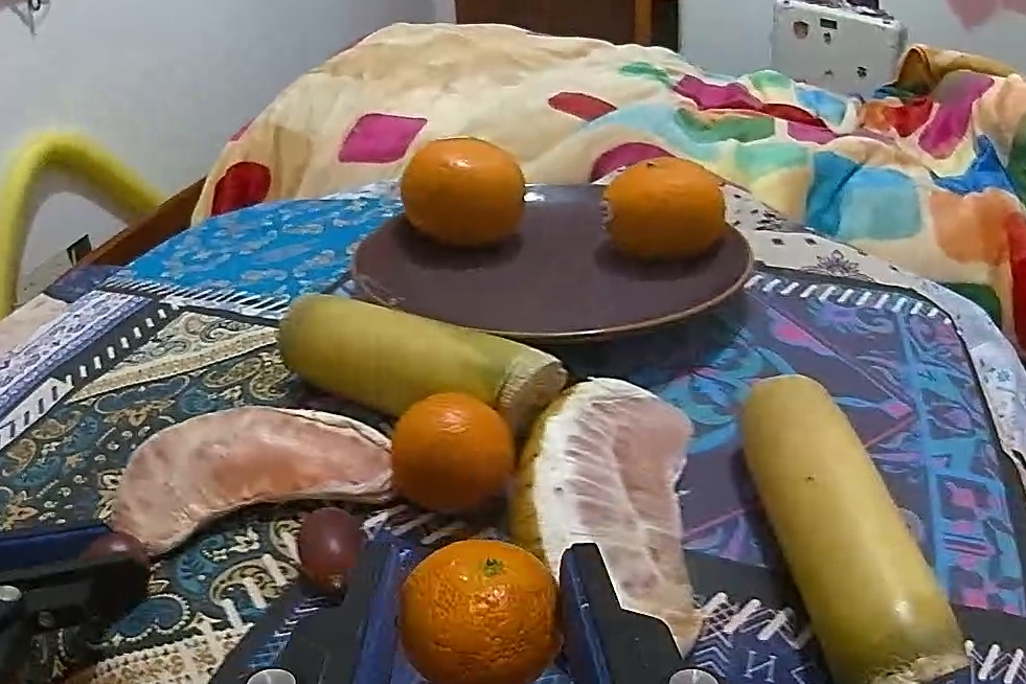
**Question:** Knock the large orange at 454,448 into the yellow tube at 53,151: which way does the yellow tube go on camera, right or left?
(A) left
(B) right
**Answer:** A

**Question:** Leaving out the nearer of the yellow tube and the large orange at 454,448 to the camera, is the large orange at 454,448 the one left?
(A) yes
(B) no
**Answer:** B

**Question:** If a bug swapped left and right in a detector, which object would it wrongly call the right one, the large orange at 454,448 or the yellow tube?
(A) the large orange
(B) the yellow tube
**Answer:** B

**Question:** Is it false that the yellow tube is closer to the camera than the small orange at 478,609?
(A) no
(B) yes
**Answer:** B

